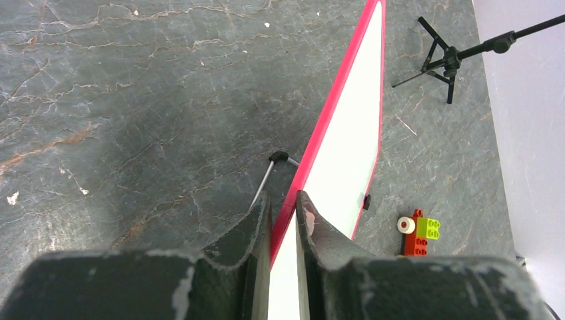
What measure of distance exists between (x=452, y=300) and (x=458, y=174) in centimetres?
68.4

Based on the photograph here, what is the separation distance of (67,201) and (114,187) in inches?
1.49

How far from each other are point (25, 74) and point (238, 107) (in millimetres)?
196

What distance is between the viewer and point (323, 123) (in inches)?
6.49

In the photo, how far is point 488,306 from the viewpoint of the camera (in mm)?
30

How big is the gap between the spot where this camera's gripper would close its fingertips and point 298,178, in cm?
1.3

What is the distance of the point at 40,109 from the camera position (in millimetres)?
248

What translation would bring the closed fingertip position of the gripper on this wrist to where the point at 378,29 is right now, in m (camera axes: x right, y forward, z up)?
(0.071, 0.066, 0.117)

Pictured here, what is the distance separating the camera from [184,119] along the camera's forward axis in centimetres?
31.3

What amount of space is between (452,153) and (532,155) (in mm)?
272

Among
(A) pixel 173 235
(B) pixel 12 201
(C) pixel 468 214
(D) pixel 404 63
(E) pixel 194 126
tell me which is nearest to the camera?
(B) pixel 12 201

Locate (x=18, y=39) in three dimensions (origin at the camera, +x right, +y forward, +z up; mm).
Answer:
(-229, 244, 103)

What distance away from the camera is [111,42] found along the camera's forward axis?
0.281 meters

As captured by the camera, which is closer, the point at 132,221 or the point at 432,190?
the point at 132,221

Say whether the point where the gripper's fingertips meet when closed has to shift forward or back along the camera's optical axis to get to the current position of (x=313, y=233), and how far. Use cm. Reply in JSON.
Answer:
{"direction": "back", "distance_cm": 6.0}

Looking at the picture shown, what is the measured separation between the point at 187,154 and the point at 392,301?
30.7 centimetres

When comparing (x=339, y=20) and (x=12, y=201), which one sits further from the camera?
(x=339, y=20)

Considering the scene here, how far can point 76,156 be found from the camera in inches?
10.19

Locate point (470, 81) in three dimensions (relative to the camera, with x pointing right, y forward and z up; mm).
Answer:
(435, 679, 188)

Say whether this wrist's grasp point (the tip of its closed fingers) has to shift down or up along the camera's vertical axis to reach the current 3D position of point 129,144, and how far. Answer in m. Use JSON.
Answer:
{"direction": "up", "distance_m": 0.035}

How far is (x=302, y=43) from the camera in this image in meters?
0.410

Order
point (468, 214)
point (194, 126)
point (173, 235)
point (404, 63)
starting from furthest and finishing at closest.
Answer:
1. point (468, 214)
2. point (404, 63)
3. point (194, 126)
4. point (173, 235)

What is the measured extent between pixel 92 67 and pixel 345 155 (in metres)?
0.250

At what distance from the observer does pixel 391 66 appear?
1.701ft

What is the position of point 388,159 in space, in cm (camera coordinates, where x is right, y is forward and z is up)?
(17.3, 49.1, 0.2)

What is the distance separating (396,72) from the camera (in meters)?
0.525

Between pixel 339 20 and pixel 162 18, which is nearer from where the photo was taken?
pixel 162 18
